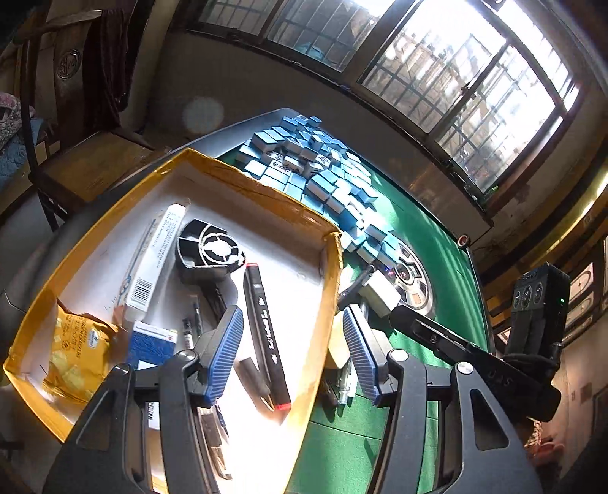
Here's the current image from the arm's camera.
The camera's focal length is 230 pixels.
Input: Could you estimate how far pixel (280, 377) is from the camera, in cm? Digits only.
Output: 18.1
Input: Could you estimate how far pixel (381, 86) is from the camera, in cm? Digits only.
Output: 117.5
Input: Could you estimate how far pixel (200, 155) is from the camera, in cm? Digits only.
Output: 25.3
Input: Could you estimate how far pixel (227, 396) is from the camera, in cm? Digits only.
Output: 16.4
Input: Could you estimate how far pixel (103, 184) is from the camera, in cm? Digits only.
Output: 50.8
Input: Could you estimate how far pixel (179, 202) is from the camera, in cm? Digits only.
Output: 25.1
Input: How far is pixel (105, 196) from where the picture was taken, in cm? Digits only.
Output: 22.0
Input: need distance pixel (103, 184) to pixel (381, 86)
(in cm) Digits only.
Output: 158.6
